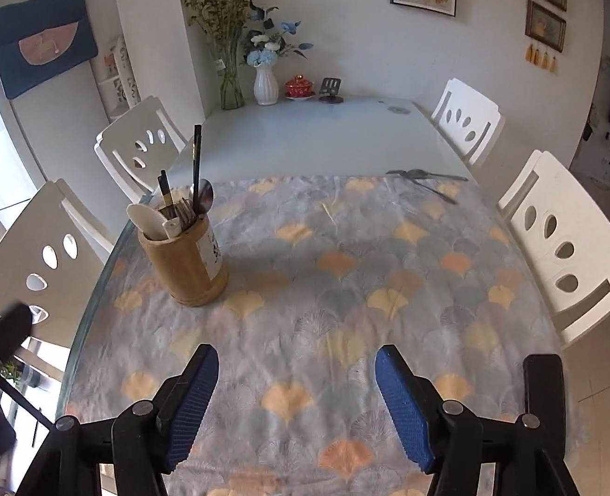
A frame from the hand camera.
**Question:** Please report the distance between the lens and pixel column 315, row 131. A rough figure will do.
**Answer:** 0.78m or so.

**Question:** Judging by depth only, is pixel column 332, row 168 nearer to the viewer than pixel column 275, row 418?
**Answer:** No.

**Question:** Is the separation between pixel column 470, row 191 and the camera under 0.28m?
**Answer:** No.

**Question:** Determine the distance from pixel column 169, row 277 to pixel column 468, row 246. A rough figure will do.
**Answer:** About 0.47m apart.

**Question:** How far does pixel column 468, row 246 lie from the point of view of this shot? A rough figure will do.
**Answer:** It's about 0.44m away.

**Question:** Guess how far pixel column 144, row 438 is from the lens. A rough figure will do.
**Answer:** About 0.05m.

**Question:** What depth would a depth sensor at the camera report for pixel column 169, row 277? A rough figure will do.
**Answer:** Approximately 0.34m.

